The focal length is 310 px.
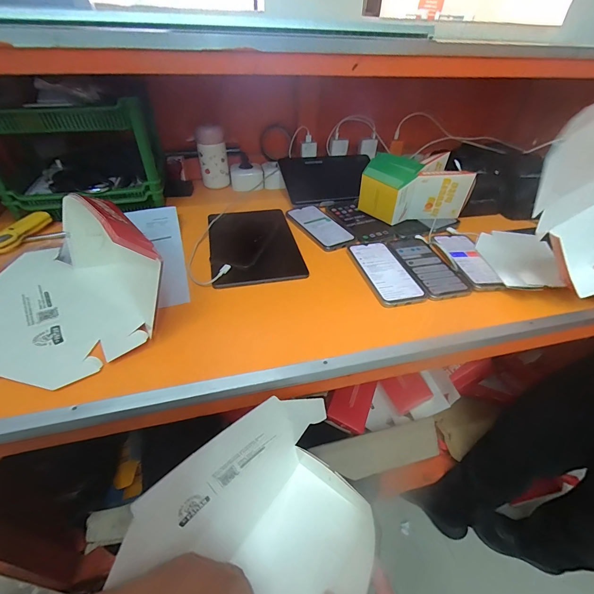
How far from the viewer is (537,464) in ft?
2.96

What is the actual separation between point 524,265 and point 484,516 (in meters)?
0.88

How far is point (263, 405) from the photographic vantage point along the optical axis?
0.36 m

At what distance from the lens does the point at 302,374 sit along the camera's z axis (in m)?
0.40

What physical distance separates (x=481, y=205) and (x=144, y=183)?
0.77m

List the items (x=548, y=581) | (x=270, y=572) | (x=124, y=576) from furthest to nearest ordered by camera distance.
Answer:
(x=548, y=581)
(x=270, y=572)
(x=124, y=576)

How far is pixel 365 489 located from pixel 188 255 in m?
0.78

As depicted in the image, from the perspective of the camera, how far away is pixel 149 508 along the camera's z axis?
30.7cm

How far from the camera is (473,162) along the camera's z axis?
783mm

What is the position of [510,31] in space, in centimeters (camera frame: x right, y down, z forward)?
(62.0, -77.2, 91.3)

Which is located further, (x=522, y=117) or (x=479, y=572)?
(x=479, y=572)

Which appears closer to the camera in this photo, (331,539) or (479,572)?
(331,539)

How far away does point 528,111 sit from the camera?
81.7cm

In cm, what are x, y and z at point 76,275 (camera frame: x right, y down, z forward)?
(-36.5, -3.6, 51.9)

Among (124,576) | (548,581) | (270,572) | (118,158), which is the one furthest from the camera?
(548,581)

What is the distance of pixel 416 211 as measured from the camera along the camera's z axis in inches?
27.47

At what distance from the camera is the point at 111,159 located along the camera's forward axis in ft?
2.60

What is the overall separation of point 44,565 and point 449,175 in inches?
47.99

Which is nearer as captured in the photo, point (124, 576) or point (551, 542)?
point (124, 576)

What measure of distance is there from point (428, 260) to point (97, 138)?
77.8cm

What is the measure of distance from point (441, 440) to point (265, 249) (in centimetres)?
80.2

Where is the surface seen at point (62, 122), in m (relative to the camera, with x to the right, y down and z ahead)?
(-0.429, -0.319, 0.572)

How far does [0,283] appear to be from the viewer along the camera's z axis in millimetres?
459
